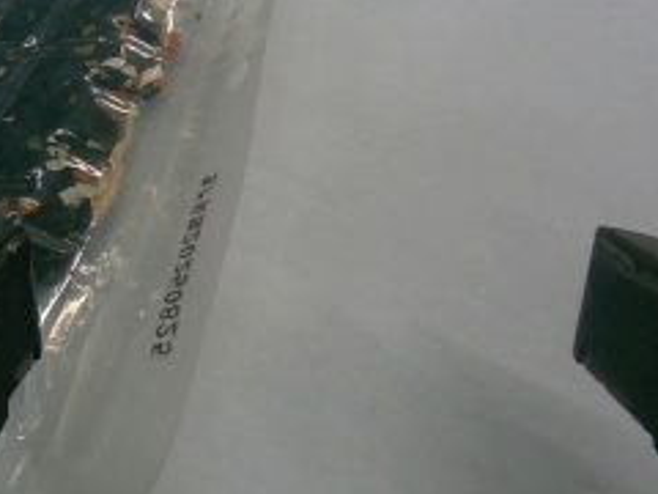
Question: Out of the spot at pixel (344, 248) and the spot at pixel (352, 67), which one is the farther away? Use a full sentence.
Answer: Between the spot at pixel (344, 248) and the spot at pixel (352, 67), the one lying at greater depth is the spot at pixel (352, 67).

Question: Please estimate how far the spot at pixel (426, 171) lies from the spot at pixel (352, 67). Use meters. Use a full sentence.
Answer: Between the spot at pixel (426, 171) and the spot at pixel (352, 67), the distance is 0.05 meters.

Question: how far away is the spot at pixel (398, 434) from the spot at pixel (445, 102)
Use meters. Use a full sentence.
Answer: The distance of the spot at pixel (445, 102) from the spot at pixel (398, 434) is about 0.09 meters.

